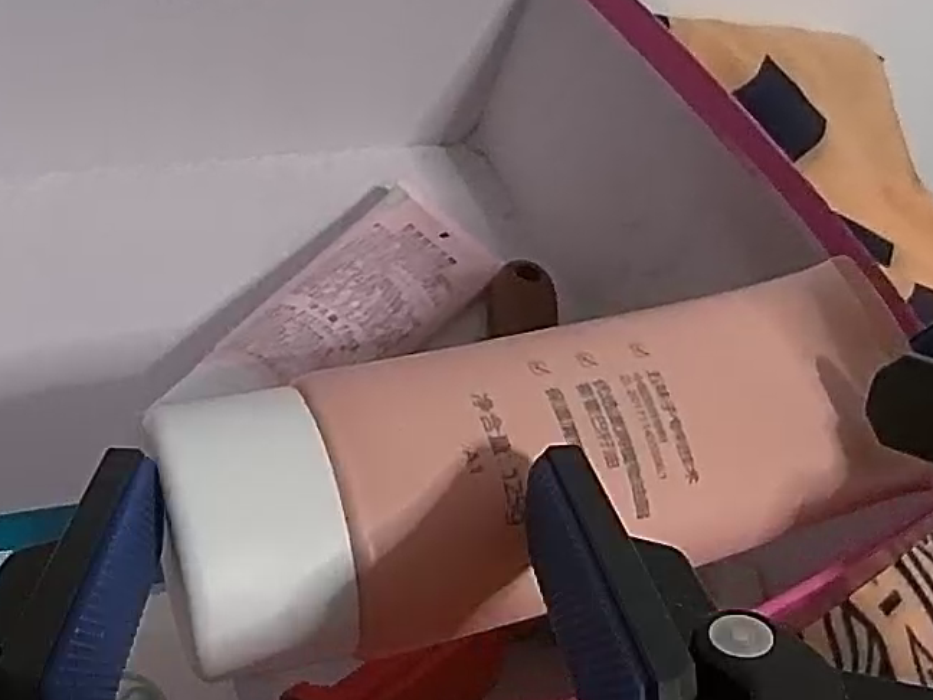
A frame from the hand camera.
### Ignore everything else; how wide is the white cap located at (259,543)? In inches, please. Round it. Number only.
1

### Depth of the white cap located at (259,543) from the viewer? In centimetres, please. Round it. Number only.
11

